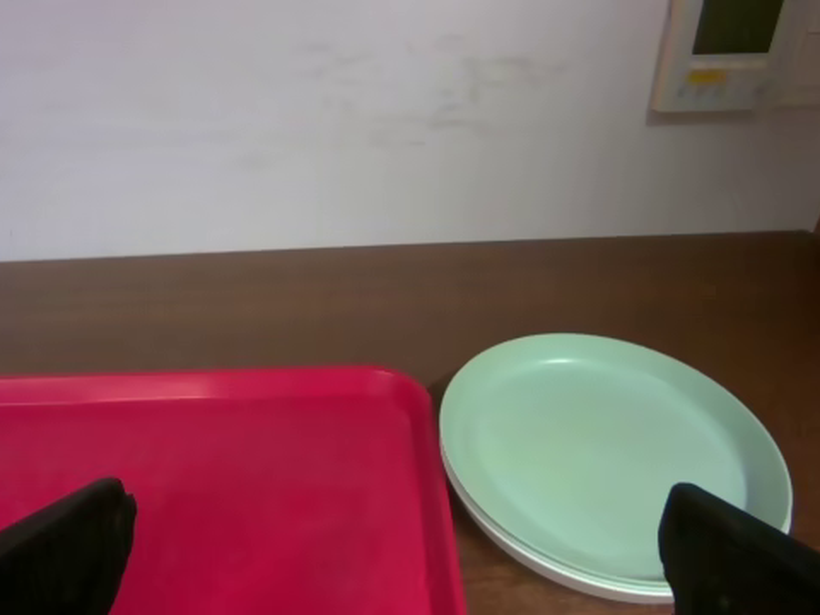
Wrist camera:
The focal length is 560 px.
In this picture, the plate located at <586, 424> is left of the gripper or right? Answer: right
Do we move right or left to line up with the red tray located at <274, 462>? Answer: left
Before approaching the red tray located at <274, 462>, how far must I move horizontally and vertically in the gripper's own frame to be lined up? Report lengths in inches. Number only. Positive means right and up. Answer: [-2.9, -6.1]
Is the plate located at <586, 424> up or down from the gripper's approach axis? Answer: down
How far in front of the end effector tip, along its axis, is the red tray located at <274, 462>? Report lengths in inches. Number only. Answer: 7.6
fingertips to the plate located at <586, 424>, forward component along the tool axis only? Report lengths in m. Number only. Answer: 0.218
